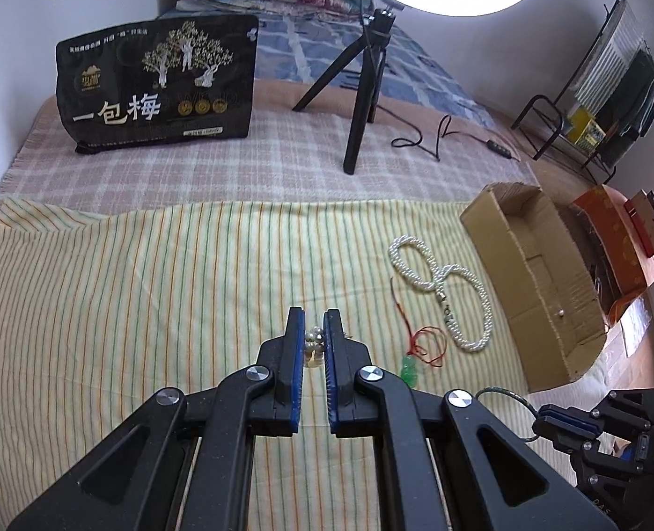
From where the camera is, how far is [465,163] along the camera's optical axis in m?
0.425

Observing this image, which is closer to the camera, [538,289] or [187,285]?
[187,285]

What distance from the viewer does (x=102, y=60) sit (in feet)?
0.552

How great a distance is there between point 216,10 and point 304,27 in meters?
0.315

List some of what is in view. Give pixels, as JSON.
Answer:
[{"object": "clothes rack", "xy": [562, 125]}, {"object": "orange box", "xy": [614, 239]}]

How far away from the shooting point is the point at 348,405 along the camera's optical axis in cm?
7.3

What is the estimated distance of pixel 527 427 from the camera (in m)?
0.233

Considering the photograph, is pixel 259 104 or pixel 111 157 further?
pixel 259 104

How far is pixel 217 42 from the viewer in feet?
0.695

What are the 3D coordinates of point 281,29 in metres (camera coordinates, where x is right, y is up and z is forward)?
(-0.116, 0.642, 0.585)

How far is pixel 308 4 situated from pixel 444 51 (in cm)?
105.3

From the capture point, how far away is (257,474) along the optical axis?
16.4 cm

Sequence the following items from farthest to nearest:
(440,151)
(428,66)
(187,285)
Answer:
1. (428,66)
2. (440,151)
3. (187,285)

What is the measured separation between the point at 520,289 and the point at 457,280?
0.249ft

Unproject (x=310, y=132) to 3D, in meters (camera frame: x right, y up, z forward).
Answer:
(-0.021, 0.174, 0.351)

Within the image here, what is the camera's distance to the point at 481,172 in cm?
42.8

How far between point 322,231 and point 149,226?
0.165 m

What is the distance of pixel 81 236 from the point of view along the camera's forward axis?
19.5 cm
